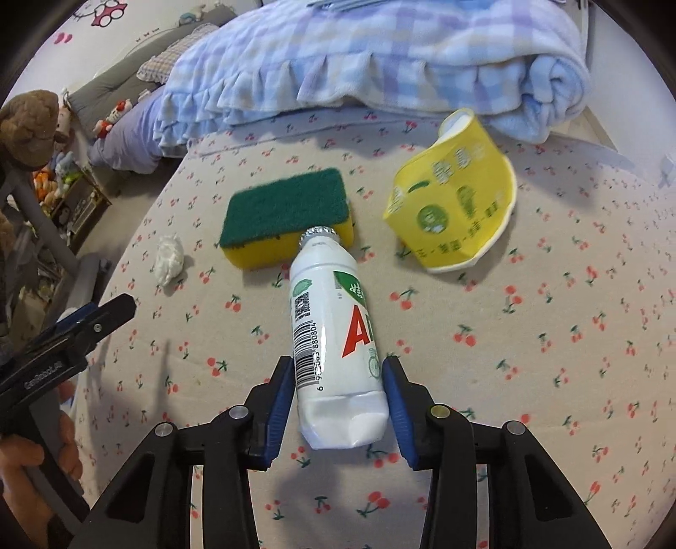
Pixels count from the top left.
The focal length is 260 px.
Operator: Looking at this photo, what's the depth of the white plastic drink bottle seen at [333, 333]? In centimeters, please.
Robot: 11.0 centimeters
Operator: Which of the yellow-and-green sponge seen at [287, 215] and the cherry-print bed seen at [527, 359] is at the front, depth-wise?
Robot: The cherry-print bed
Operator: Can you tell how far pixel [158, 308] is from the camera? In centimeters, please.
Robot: 18.7 centimeters
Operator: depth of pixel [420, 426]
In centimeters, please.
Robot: 7.3 centimeters
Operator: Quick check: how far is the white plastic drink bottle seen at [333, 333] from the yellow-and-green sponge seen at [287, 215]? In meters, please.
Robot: 0.088 meters
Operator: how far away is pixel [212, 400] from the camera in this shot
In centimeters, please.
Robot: 14.5 centimeters
